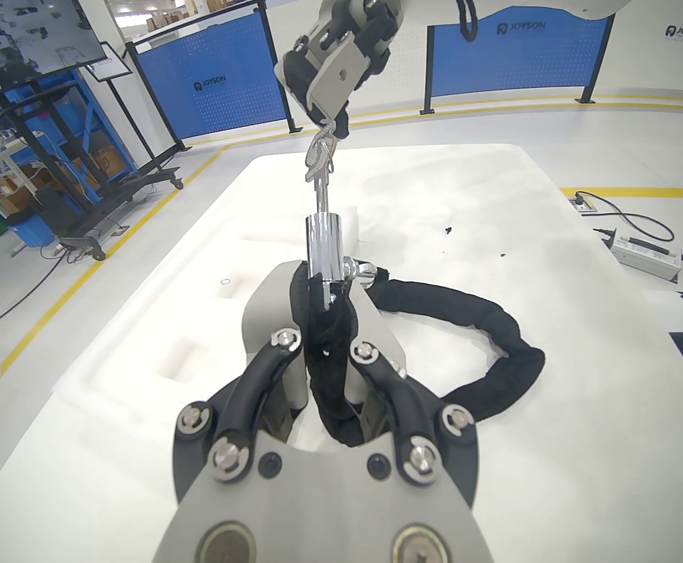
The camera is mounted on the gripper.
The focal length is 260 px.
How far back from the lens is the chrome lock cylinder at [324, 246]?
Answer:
13.0 centimetres from the camera.
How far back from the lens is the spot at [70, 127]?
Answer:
189.4 centimetres from the camera.
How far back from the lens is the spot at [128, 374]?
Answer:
21.4 centimetres from the camera.
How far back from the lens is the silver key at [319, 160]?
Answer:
13.9 centimetres from the camera.
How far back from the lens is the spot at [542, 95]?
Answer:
225.8 centimetres from the camera.
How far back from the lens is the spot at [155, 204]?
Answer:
212.2 centimetres from the camera.
